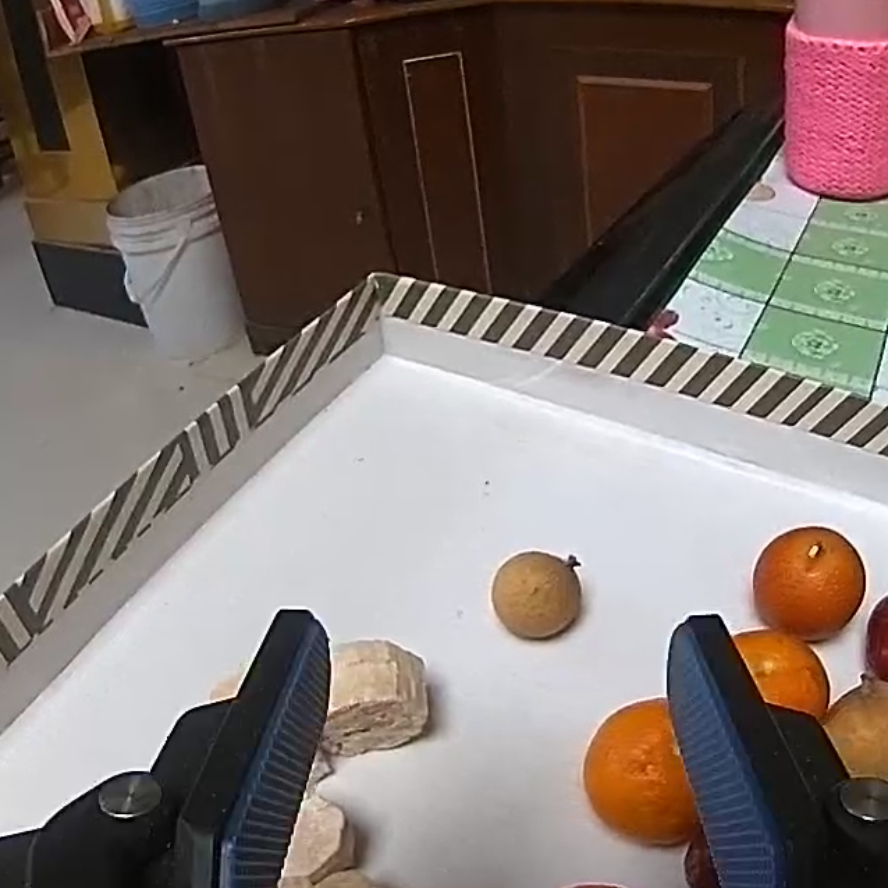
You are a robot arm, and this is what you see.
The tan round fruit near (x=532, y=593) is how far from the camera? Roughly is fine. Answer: 22 cm
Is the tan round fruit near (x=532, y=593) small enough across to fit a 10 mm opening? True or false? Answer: false
